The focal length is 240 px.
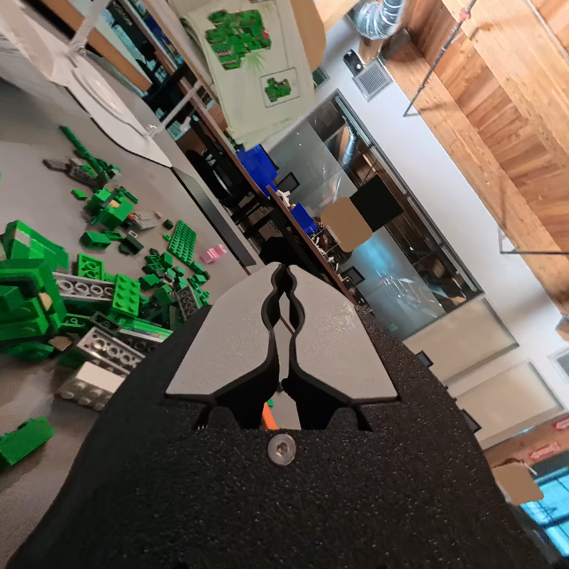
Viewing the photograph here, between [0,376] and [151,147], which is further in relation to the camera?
[151,147]

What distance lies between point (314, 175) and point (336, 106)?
102.3cm

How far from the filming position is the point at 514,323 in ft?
11.672

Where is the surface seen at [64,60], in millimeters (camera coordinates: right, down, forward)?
(-326, -332, 354)

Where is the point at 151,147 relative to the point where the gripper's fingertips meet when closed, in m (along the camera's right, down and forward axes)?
(-0.248, -0.246, 0.302)

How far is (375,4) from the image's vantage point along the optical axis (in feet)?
7.878

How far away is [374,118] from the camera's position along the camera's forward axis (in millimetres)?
3467

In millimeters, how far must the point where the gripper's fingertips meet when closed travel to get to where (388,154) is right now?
4159

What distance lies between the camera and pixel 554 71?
6.686ft

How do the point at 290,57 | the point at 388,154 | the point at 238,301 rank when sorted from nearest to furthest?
the point at 238,301
the point at 290,57
the point at 388,154

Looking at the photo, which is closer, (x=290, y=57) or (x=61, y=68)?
(x=61, y=68)

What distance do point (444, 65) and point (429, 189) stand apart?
4.778ft

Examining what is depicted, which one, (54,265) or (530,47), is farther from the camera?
(530,47)

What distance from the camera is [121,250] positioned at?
0.696ft

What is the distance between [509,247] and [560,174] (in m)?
1.056

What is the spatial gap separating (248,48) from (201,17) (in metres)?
0.070

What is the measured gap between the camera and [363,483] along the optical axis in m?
0.045

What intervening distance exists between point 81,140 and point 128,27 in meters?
2.378

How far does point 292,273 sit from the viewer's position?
0.376ft

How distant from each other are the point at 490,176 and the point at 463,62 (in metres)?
1.421

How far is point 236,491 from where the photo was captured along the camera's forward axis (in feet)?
0.143

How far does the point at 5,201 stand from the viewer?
0.154m

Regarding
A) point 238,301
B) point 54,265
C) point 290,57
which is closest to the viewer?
point 238,301

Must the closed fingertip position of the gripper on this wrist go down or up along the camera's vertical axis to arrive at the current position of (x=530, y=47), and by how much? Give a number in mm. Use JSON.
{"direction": "up", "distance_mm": 2014}

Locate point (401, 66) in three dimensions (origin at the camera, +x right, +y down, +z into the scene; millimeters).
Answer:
(1600, -2986, 3266)

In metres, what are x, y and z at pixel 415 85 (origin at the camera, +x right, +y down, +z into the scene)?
(1.788, -2.730, 3.270)

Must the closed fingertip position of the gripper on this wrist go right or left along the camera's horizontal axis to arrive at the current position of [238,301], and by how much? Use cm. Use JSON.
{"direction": "left", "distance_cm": 1.9}
